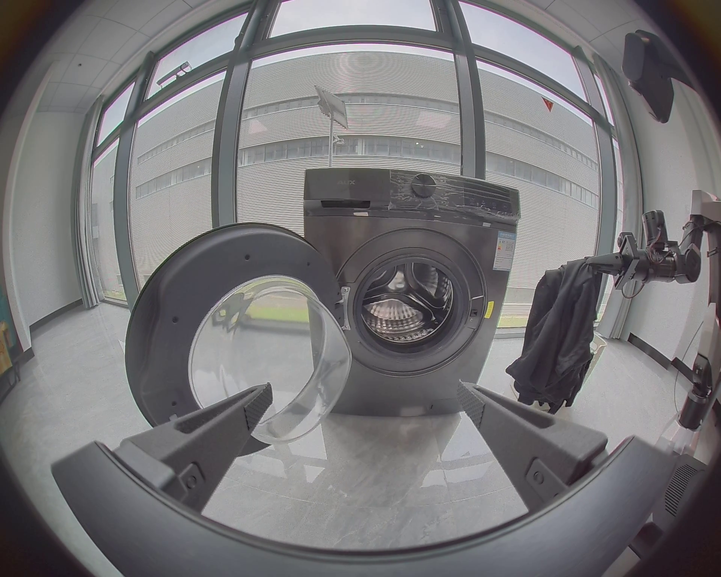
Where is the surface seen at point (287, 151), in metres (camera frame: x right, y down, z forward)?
(-0.438, -0.827, 0.984)

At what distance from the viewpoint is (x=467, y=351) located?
1.849 ft

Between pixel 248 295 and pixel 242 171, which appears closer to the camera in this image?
pixel 248 295

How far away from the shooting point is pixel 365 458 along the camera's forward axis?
0.518 metres

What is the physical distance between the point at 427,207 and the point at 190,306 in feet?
1.633

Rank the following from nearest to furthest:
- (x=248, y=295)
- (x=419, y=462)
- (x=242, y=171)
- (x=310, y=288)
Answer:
(x=248, y=295)
(x=310, y=288)
(x=419, y=462)
(x=242, y=171)

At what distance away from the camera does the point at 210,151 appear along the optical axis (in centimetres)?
88.8

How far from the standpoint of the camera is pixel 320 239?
483 mm

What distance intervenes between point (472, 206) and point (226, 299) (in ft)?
1.814

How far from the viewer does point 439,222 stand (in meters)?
0.452

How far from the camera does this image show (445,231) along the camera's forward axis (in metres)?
0.459

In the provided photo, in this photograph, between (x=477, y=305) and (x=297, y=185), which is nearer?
(x=477, y=305)

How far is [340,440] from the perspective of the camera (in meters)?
0.583

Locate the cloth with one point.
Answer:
(559, 331)

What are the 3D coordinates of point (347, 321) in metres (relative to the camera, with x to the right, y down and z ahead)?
(-0.034, 0.096, 0.554)

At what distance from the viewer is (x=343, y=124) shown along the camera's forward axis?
3.008 feet

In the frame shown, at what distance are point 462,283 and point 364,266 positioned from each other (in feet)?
0.906

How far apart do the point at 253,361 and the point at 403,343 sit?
19.00 inches
